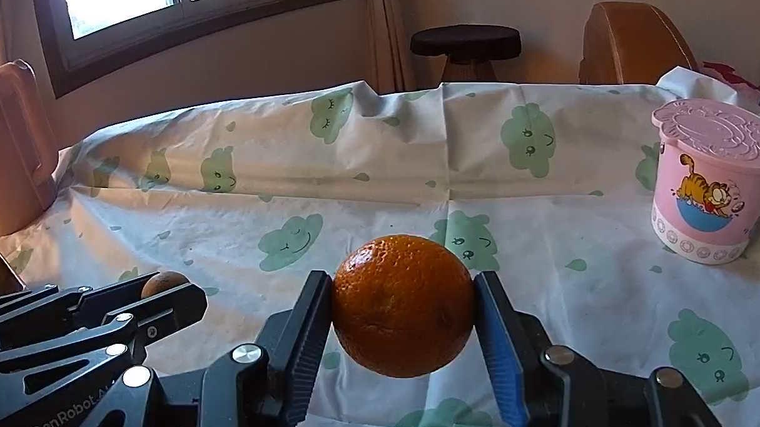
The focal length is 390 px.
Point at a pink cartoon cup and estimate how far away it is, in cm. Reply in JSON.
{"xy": [724, 157], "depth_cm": 16.0}
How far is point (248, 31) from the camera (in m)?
1.499
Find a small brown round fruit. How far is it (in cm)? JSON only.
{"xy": [161, 281], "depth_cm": 15.5}
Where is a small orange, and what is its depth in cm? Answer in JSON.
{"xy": [403, 298], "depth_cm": 10.2}
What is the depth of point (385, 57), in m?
2.263
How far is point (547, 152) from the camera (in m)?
0.287
